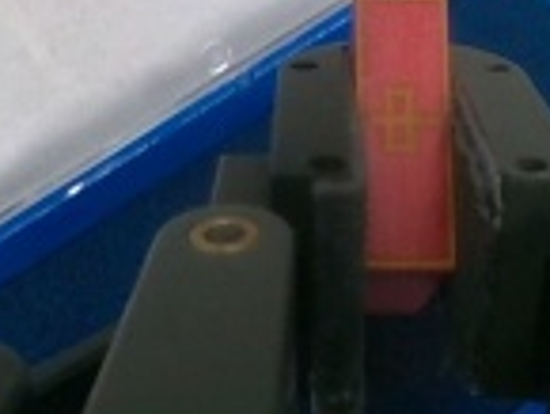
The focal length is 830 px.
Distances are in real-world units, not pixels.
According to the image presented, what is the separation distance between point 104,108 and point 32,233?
0.114 ft

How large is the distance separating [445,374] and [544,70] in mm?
59

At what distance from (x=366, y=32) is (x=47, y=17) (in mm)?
87

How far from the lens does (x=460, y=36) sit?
0.152 metres

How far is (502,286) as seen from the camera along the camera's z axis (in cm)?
8.6

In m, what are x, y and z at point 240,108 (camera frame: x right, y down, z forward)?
(-0.006, -0.017, 0.146)

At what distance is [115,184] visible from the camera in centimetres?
14.1

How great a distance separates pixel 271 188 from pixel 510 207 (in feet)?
0.083

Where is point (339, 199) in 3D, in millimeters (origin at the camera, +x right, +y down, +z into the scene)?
(7, -1, 85)

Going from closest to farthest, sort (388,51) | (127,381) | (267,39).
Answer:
(127,381) < (388,51) < (267,39)

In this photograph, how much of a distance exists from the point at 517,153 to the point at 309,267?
0.99 inches

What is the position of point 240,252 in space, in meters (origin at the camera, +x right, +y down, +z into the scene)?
(-0.003, 0.004, 0.078)

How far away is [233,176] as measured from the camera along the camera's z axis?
97 mm

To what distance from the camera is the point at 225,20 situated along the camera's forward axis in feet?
0.554

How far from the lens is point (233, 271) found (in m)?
0.076

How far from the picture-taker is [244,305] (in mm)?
71

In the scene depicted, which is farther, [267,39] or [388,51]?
[267,39]

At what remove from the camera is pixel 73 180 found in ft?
0.460

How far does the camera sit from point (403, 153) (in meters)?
0.103

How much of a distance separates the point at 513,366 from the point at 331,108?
0.037 m

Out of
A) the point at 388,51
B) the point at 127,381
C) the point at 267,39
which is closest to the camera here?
the point at 127,381
